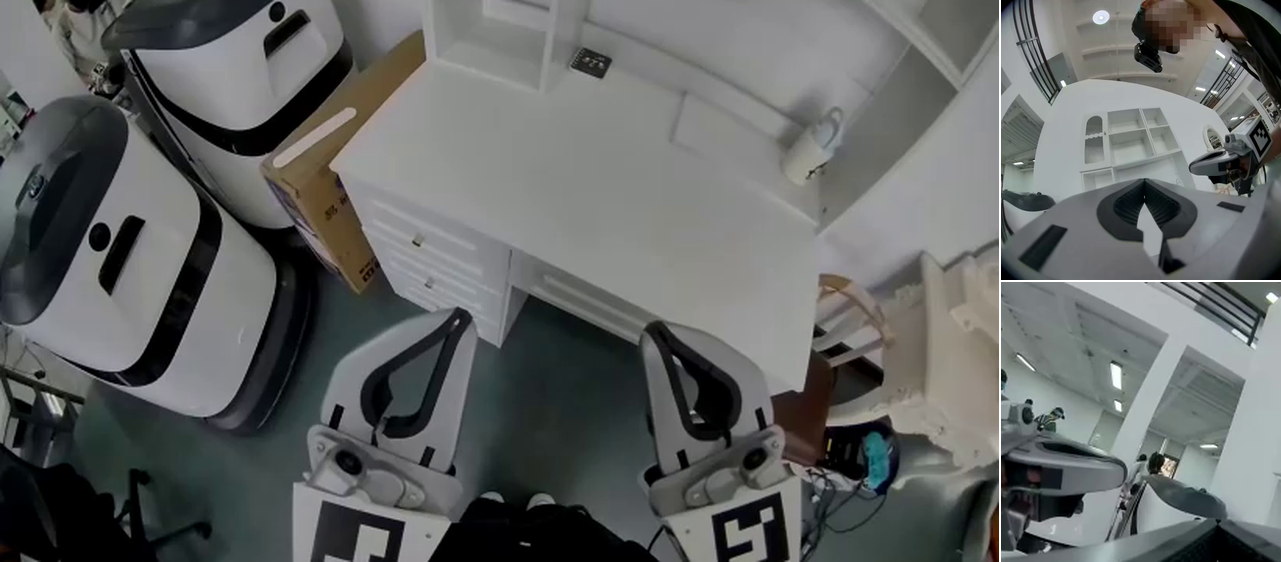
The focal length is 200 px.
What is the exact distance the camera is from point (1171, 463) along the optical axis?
19.433 ft

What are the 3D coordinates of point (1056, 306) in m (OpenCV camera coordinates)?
(-1.285, -1.576, 2.779)

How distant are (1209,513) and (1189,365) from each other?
1.929m

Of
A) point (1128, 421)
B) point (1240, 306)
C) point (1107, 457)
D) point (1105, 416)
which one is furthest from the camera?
point (1105, 416)

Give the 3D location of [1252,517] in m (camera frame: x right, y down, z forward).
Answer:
(0.637, 0.600, 1.023)

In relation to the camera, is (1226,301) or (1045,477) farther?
(1226,301)

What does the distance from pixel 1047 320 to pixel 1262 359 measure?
3.364 m

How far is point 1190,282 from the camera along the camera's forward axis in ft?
7.734

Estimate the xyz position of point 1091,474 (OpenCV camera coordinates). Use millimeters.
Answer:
(-45, 45, 184)

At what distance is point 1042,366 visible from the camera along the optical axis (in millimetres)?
5919

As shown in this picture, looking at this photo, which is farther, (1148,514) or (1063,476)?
(1148,514)

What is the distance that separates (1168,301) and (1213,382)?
1.220m

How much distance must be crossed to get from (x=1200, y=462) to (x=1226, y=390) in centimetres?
334.6

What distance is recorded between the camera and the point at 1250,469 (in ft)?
4.091

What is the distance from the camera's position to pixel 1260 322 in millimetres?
2276

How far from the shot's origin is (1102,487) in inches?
7.49

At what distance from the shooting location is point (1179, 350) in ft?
6.393

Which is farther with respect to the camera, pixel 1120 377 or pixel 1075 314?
pixel 1120 377

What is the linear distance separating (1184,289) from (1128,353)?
4.310 ft

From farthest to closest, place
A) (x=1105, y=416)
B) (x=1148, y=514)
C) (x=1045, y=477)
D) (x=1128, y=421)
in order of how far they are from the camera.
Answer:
(x=1105, y=416) → (x=1128, y=421) → (x=1148, y=514) → (x=1045, y=477)

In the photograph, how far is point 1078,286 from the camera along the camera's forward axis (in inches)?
78.02

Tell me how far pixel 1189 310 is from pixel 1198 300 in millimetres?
559

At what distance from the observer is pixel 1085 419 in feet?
20.577
